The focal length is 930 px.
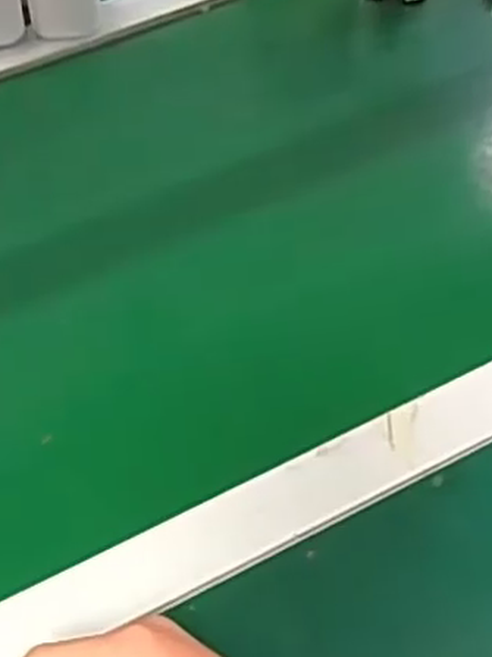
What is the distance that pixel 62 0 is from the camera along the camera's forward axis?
0.734 m

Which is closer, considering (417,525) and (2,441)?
(417,525)

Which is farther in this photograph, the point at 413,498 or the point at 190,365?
the point at 190,365

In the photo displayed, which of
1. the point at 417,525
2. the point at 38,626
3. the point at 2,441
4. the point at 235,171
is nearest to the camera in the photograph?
the point at 38,626

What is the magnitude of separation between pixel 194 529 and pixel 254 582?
0.039 m

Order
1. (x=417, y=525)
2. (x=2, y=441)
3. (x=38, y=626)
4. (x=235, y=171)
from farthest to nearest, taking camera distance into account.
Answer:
(x=235, y=171) > (x=2, y=441) > (x=417, y=525) > (x=38, y=626)

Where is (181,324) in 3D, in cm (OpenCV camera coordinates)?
(-4.9, -0.3, 70.5)

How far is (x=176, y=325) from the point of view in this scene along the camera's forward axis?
0.703 meters

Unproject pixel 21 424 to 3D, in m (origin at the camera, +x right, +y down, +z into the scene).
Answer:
(-0.159, 0.068, 0.646)

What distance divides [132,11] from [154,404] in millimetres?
315

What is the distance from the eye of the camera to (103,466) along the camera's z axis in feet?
2.224

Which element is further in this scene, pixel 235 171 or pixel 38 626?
pixel 235 171

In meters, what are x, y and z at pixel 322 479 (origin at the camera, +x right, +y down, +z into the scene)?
(0.039, 0.077, 0.474)

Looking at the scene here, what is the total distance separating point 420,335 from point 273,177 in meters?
0.162

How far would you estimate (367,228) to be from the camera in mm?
714

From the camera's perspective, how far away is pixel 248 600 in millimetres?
418

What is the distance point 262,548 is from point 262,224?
32.6cm

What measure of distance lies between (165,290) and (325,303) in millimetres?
123

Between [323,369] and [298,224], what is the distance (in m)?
0.112

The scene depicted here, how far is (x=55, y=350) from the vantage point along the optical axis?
0.662 m

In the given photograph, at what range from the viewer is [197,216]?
0.696m

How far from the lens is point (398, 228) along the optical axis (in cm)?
71.2

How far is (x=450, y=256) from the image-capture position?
0.710m
